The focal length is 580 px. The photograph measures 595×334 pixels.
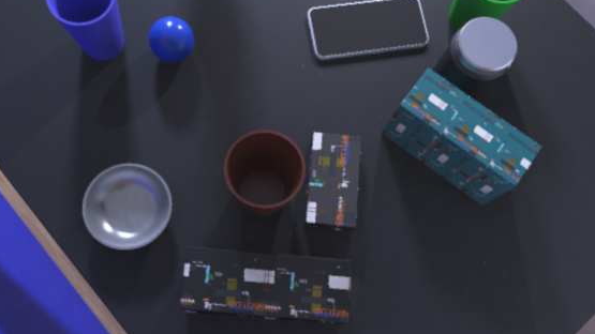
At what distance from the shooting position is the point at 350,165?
28.02 inches

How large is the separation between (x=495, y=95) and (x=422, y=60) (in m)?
0.106

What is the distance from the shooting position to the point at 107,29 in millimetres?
682

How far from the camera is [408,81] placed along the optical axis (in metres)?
0.781

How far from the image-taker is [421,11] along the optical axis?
805mm

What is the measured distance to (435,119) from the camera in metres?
0.666

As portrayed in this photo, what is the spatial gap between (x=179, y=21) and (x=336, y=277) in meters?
0.366

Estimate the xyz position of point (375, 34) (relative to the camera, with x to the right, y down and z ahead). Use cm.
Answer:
(10.4, -17.6, 78.8)

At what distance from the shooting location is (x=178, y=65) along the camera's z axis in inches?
29.93

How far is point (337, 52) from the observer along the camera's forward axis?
0.775 m

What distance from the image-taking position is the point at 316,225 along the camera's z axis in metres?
0.699

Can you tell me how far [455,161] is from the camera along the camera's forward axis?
692mm

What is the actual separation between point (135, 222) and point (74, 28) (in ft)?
0.769

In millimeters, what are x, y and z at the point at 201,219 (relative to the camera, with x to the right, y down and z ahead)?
(-118, 65, 705)

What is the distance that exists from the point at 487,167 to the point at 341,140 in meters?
0.172

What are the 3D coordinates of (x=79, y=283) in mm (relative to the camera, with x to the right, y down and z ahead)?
(-537, 287, 1405)
